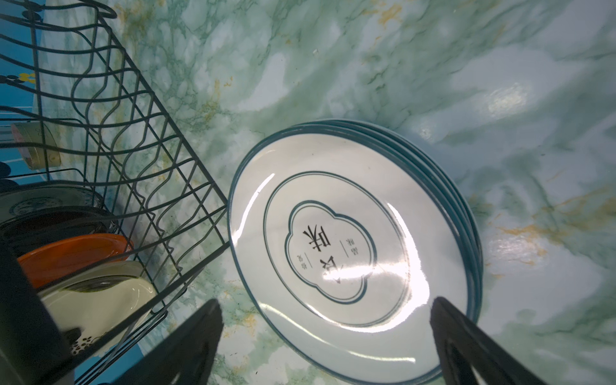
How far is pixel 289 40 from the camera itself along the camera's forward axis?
0.519 ft

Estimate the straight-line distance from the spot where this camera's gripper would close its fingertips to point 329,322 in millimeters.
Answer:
97

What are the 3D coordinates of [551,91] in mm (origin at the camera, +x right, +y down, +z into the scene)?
(110, -44, 104)

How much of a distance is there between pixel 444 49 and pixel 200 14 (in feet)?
0.67

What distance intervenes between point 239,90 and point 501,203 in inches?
8.32

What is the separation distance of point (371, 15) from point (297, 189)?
0.369 feet

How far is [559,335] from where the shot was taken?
5.06 inches

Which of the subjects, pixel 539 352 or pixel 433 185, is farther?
pixel 539 352

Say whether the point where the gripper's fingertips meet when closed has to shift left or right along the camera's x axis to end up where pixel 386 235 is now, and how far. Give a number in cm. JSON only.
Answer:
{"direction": "right", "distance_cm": 3.8}

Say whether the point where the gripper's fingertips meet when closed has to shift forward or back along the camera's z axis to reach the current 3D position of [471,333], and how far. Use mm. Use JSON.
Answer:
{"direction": "back", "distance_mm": 28}

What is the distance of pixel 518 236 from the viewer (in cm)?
12.5

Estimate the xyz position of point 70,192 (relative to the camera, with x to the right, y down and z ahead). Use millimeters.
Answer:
(-421, 8, 354)

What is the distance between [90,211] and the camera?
36.1cm

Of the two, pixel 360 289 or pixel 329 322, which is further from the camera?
pixel 329 322

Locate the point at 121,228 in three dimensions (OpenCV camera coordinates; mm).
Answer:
(-381, 72, 400)

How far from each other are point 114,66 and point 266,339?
394 millimetres

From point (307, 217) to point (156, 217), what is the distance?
32.0 centimetres

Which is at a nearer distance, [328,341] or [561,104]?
[561,104]

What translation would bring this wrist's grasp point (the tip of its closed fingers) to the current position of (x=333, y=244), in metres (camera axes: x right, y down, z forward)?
(0.007, -0.012, 0.058)

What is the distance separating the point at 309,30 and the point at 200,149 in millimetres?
172

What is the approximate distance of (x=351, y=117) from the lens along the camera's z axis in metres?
0.15

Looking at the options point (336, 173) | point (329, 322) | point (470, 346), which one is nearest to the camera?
point (470, 346)

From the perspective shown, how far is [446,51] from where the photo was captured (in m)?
0.12

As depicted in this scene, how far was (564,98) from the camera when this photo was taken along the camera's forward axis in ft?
0.34

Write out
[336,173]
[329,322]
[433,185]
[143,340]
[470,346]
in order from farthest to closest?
[143,340], [329,322], [336,173], [433,185], [470,346]

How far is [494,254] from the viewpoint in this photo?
0.13m

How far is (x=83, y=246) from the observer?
1.116ft
